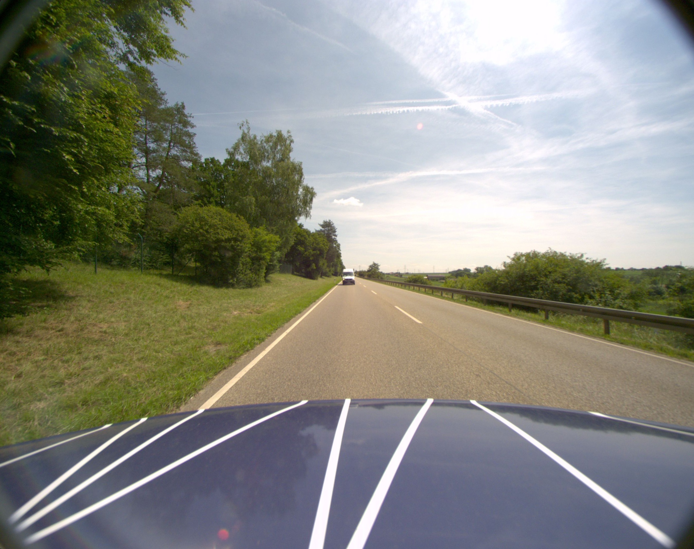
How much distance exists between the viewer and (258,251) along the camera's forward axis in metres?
21.3

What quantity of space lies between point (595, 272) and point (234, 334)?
15.8 metres

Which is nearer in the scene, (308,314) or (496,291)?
(308,314)

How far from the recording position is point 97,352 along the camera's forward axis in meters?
5.48

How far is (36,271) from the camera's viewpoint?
5.39 m

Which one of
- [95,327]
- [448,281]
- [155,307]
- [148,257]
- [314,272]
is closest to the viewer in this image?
[95,327]

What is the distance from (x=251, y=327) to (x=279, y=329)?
3.28ft

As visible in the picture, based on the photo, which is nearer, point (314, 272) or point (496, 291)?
point (496, 291)

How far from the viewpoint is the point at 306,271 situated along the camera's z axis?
2480 inches

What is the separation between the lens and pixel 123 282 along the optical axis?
11.7m

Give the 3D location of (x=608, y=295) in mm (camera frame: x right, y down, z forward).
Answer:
(10945, 765, 10263)

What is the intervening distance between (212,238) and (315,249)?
43.9 metres

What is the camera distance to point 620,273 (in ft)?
41.3

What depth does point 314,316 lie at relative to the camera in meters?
10.2

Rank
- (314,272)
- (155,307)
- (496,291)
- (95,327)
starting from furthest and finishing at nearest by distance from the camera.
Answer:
(314,272) > (496,291) > (155,307) > (95,327)

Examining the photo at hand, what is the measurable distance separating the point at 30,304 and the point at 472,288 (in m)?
21.0

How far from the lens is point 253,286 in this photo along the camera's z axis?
2084 centimetres

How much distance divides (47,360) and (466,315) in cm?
1207

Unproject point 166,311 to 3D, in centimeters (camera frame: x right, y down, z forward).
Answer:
(-708, 134, 947)

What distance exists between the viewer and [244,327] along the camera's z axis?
26.1 ft

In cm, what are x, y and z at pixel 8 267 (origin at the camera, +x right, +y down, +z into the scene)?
(-679, -20, 487)

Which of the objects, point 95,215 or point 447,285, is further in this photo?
point 447,285

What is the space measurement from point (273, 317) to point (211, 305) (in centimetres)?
472
